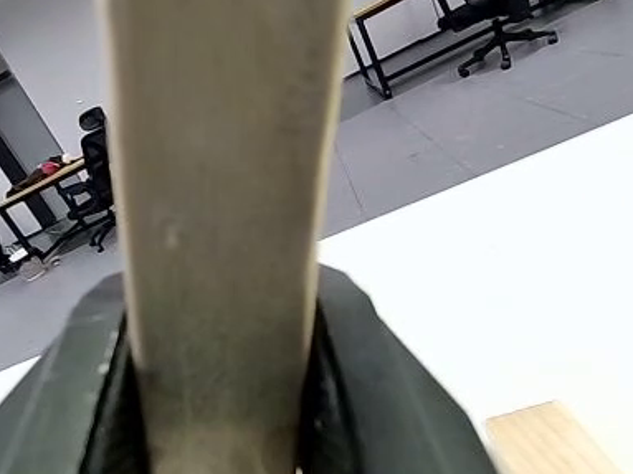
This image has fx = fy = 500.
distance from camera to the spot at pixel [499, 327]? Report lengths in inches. Roughly 12.4 inches
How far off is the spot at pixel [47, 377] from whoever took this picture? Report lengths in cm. Roughly 5.8 centimeters
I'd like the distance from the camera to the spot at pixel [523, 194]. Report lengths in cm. Roughly 42.6 centimeters
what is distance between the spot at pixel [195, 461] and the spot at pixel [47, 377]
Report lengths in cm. Roughly 2.4 centimeters
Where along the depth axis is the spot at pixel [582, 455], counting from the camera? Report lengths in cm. Roughly 22.1 centimeters
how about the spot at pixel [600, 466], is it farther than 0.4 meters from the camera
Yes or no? No
